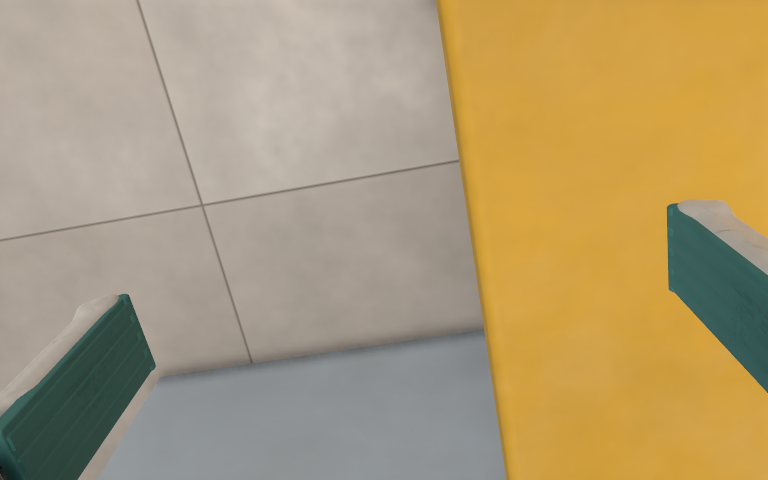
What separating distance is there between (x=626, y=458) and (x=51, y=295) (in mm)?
1195

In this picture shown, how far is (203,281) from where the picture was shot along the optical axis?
1229mm

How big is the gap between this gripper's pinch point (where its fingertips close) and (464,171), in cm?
14.9

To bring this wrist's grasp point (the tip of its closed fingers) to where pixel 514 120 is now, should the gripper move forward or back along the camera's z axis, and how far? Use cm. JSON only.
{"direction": "forward", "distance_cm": 11.9}

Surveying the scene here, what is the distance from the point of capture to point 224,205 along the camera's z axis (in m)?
1.166

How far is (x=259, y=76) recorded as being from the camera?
107.4cm

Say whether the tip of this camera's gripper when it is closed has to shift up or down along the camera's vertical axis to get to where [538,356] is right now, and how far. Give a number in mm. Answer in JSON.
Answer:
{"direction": "down", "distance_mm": 50}

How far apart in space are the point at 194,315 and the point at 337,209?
1.219 feet

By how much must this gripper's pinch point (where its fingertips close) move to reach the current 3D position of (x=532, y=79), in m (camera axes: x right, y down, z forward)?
(0.064, -0.086, 0.112)

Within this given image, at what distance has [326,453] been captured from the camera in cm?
100.2

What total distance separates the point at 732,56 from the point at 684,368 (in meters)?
0.163

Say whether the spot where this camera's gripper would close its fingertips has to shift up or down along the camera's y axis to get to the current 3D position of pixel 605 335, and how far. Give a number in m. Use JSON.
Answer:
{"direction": "down", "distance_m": 0.037}

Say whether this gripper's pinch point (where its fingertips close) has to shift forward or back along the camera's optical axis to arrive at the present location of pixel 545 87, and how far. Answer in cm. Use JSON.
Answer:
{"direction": "forward", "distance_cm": 11.3}

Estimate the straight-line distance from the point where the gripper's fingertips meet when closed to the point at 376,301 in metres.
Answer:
1.068

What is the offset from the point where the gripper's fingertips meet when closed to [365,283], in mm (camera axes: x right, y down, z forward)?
(-39, 71, 1048)

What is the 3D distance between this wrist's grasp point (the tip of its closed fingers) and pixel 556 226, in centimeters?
16.3

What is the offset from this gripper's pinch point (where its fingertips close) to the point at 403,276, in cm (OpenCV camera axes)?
(3.5, 5.7, 104.0)

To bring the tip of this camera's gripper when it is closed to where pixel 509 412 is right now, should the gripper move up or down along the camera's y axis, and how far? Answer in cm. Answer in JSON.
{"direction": "down", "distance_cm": 8.4}

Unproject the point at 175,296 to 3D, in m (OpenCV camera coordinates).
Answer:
(-0.412, 0.112, 1.244)

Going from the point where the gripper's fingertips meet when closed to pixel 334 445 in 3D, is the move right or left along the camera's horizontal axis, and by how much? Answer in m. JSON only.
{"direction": "left", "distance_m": 0.083}
